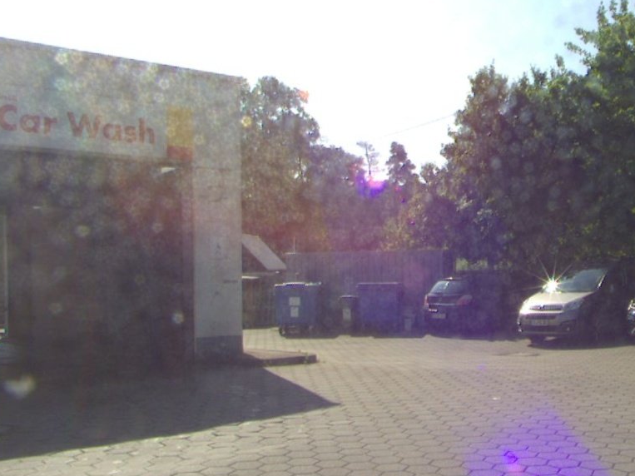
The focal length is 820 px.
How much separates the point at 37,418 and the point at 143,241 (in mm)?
6230

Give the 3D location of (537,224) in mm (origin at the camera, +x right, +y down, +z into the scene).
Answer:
(6001, -370, 21747)

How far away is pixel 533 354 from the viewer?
1606 cm

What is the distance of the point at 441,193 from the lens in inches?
909

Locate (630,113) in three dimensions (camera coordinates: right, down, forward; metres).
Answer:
(8.29, -3.19, 20.85)

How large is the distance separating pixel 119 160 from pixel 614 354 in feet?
29.9

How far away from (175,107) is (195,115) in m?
0.38

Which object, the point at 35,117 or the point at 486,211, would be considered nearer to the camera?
the point at 35,117

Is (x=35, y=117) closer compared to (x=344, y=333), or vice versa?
(x=35, y=117)

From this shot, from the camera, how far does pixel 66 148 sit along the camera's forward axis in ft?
40.6

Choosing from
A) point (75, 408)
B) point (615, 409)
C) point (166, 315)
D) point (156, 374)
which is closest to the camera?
point (615, 409)

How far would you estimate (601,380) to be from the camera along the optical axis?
10.1 meters

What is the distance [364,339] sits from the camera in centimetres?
1995

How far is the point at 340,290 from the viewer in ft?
77.8

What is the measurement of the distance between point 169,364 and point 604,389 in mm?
6670

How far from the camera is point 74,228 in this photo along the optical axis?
19847 mm

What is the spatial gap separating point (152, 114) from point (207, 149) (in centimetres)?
102

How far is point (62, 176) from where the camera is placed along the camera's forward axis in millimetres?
14567

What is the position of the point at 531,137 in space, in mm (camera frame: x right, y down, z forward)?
(5862, -2642, 21839)

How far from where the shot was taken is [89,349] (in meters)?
16.4

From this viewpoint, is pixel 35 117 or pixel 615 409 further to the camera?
pixel 35 117

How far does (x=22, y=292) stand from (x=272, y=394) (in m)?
14.7

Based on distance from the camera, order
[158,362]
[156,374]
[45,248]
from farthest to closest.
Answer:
[45,248] > [158,362] > [156,374]
